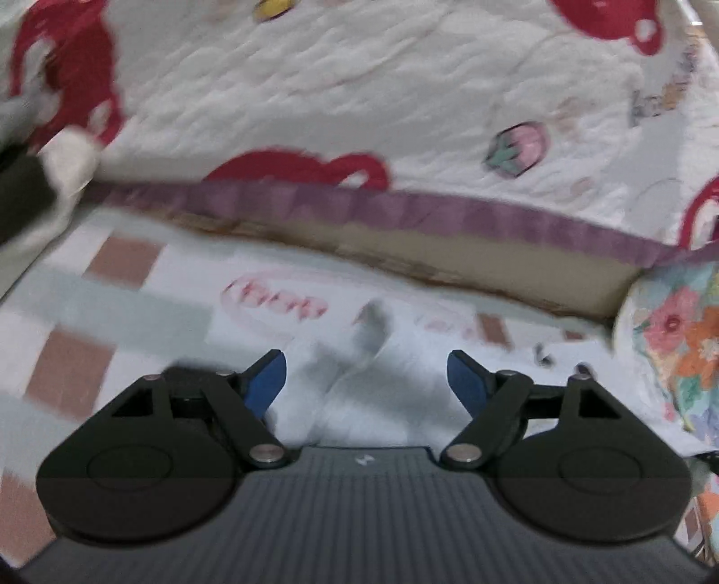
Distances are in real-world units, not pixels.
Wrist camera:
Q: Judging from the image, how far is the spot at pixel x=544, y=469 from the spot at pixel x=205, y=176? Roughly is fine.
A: About 35 cm.
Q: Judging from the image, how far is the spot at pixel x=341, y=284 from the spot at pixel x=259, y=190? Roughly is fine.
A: About 13 cm.
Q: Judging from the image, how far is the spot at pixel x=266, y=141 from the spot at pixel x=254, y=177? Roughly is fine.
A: About 4 cm.
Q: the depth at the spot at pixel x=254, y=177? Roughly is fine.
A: About 31 cm.
